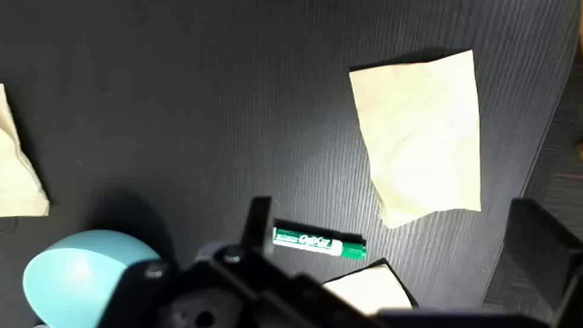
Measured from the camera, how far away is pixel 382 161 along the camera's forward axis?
1.396ft

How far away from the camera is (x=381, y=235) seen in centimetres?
47.4

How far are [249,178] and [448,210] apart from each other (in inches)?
8.22

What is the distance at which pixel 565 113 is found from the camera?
118.5cm

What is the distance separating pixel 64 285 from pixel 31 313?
0.137 meters

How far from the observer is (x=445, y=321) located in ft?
0.302

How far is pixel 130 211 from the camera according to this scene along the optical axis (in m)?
0.513

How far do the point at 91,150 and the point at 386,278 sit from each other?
0.359m

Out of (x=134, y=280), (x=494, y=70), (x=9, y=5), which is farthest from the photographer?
(x=9, y=5)

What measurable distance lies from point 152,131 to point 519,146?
35.7 cm

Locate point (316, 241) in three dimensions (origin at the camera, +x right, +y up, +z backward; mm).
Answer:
(28, -86, -482)

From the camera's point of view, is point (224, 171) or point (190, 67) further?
point (224, 171)

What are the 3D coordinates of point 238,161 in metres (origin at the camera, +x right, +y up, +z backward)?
(-0.055, 0.003, -0.453)

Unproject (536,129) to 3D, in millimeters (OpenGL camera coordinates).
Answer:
(220, 31, -383)

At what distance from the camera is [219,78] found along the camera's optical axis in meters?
0.409

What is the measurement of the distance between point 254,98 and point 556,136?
1131 millimetres

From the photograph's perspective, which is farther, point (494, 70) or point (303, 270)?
point (303, 270)

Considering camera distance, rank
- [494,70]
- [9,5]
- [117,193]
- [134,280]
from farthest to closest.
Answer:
[117,193], [9,5], [494,70], [134,280]

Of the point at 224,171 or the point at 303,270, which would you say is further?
the point at 303,270

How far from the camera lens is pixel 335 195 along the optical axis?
0.456 m

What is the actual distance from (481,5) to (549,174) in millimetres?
1134

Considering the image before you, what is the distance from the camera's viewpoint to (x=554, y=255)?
4.97 inches

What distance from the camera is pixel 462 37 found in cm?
35.4
